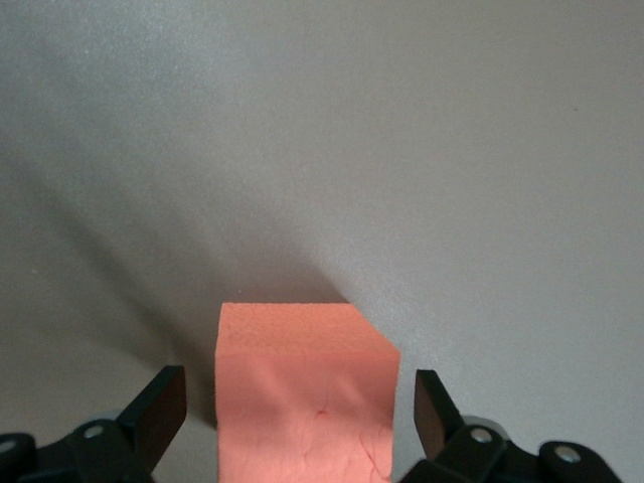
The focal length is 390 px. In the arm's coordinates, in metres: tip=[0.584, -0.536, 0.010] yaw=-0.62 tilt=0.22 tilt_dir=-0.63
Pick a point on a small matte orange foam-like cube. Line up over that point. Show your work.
Small matte orange foam-like cube: at (307, 372)
Where the gripper would land: (300, 393)
Offset right in the picture ≈ -0.004 m
Offset up in the picture ≈ 0.028 m
Picture right, in the arm's axes = (cos(yaw), sin(yaw)) = (cos(-0.62), sin(-0.62)) = (0.814, -0.581)
Picture up, in the arm's axes = (-sin(yaw), cos(yaw)) = (0.581, 0.814)
Move = offset right × picture right + offset up × picture up = -0.004 × (0.814, -0.581) + 0.028 × (0.581, 0.814) = (0.013, 0.025) m
Target = tip + move = (0.584, -0.536) + (0.013, 0.025) = (0.597, -0.511) m
Distance to move = √(0.013² + 0.025²) = 0.028 m
Lined up already (within 0.02 m)? 0.028 ≥ 0.02, so no
